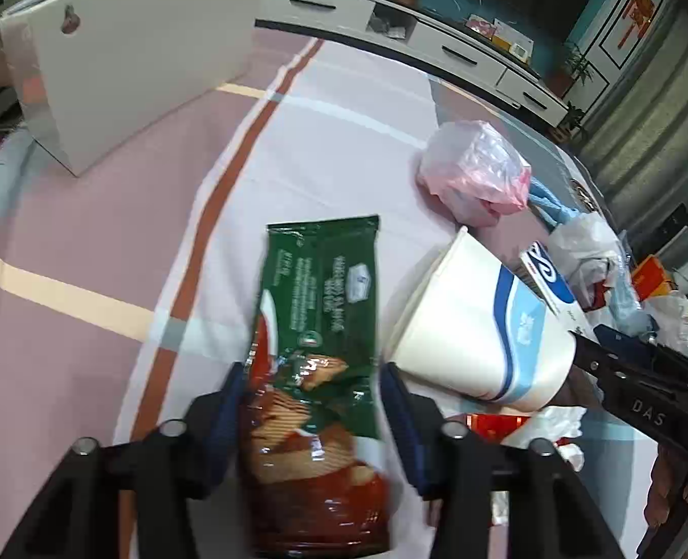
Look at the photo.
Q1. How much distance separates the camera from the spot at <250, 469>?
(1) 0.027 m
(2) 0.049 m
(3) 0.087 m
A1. (3)

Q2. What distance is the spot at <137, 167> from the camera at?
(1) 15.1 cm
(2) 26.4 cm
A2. (1)

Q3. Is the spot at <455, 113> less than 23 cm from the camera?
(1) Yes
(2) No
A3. (2)

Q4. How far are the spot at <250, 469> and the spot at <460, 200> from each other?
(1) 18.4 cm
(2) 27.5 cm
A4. (1)

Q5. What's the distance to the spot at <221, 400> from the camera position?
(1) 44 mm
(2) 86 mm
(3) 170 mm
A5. (2)

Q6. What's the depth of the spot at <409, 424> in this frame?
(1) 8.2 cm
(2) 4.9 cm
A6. (1)

